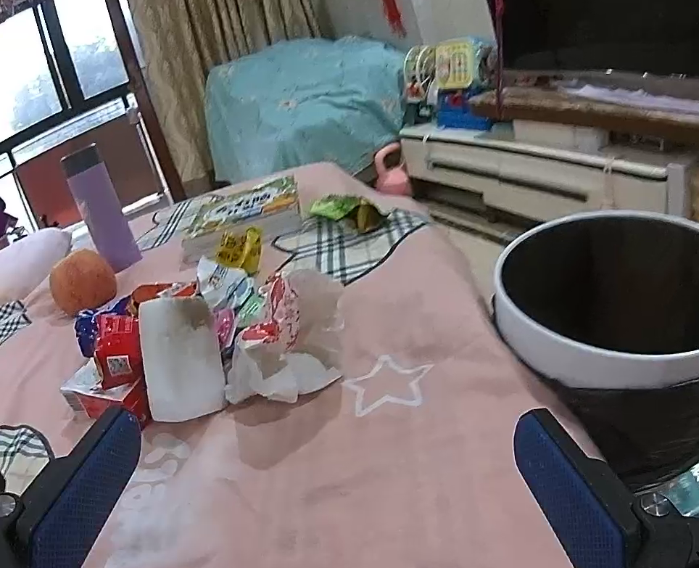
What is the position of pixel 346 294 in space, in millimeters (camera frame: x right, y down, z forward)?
(-2, 10, 392)

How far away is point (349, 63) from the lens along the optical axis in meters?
1.828

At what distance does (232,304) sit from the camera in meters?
0.359

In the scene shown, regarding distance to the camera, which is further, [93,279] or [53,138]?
[53,138]

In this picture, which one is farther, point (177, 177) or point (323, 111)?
point (177, 177)

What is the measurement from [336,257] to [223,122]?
79.43 inches

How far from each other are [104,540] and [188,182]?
99.86 inches

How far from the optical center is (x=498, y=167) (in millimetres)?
1378

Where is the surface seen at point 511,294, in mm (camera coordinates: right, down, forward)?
(119, 8, 313)

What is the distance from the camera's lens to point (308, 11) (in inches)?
96.13

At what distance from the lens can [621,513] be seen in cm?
6.3

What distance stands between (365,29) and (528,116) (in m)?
1.392

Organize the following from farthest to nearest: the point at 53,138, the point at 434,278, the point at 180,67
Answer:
the point at 53,138
the point at 180,67
the point at 434,278

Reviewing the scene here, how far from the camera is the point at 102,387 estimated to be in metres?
0.300

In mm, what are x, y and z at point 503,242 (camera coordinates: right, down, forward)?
(512, -136, 1419)

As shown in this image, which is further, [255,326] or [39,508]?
[255,326]

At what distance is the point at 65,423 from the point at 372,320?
0.279 m

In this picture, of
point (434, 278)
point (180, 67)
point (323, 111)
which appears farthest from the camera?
point (180, 67)

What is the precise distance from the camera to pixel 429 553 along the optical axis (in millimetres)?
173

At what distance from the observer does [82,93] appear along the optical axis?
10.596 feet

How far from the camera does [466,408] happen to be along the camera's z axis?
0.242 m

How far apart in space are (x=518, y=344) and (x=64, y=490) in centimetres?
24.4

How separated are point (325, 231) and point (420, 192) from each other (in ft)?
4.811
